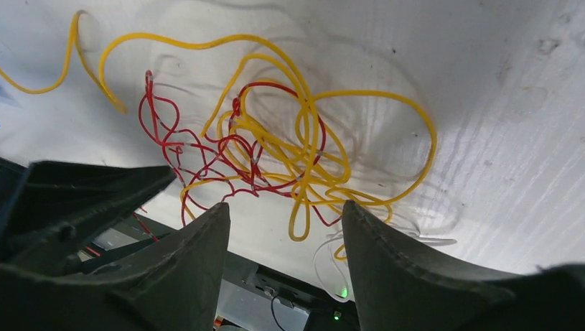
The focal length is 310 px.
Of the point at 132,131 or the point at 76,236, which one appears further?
the point at 132,131

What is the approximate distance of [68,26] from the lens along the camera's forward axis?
166mm

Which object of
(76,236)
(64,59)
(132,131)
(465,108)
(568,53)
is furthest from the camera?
(132,131)

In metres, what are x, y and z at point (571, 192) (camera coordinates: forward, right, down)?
(0.112, 0.100, 0.010)

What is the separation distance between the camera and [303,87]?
12.8cm

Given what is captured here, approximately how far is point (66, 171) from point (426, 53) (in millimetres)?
206

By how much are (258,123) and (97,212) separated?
0.343ft

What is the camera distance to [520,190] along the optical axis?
120 mm

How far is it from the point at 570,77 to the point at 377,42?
0.054 metres

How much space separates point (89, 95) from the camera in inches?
8.44

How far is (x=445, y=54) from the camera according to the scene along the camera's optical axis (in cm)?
9.6

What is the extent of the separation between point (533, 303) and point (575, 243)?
0.127 m

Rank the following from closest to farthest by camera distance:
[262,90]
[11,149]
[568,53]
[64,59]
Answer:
[568,53] < [262,90] < [64,59] < [11,149]

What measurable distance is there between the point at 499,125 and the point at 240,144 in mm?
123

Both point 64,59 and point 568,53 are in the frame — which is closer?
point 568,53

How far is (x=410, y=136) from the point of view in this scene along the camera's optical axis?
124mm

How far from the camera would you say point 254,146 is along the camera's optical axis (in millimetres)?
173

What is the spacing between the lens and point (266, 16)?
112mm

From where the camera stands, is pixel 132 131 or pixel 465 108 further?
pixel 132 131

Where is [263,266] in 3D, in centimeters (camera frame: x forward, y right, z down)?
(33.7, -3.2, 11.0)

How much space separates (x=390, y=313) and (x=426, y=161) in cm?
7.1

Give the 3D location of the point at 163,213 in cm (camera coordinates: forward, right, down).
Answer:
(34.3, -14.5, 5.4)

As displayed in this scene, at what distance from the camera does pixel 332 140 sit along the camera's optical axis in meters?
0.144
